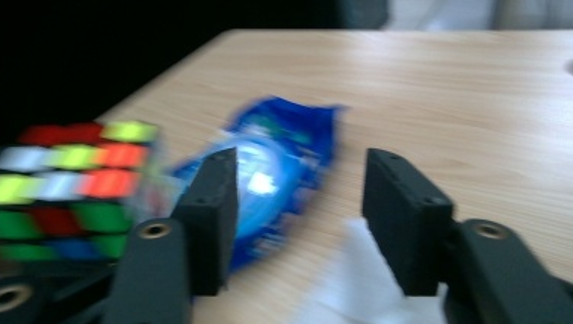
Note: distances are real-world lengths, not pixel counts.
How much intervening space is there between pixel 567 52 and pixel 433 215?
1.295 ft

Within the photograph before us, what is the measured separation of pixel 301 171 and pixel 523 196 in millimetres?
158

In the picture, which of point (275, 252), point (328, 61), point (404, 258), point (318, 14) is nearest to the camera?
point (404, 258)

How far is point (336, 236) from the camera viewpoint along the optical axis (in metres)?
0.242

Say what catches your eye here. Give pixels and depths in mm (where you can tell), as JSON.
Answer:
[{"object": "cube", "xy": [68, 183]}, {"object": "white scrap", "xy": [363, 291], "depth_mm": 209}, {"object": "blue snack packet", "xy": [280, 158], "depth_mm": 282}]

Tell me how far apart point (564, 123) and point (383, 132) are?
14.0 cm

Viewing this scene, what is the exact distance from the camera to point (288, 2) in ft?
4.374

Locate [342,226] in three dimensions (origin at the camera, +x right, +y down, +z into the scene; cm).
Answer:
(4.1, 4.8, 24.8)

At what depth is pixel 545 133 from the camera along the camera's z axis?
0.883 feet

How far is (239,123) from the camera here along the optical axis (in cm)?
33.4

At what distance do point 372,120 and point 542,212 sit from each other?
0.157 meters

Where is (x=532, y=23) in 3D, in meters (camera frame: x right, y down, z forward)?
(0.991, -0.558, 1.338)

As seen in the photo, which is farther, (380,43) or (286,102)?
(380,43)

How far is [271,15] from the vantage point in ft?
4.522

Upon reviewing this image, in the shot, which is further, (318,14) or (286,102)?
(318,14)

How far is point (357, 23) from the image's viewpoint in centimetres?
163.6

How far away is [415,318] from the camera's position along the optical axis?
0.625 feet

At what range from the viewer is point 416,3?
2137 millimetres
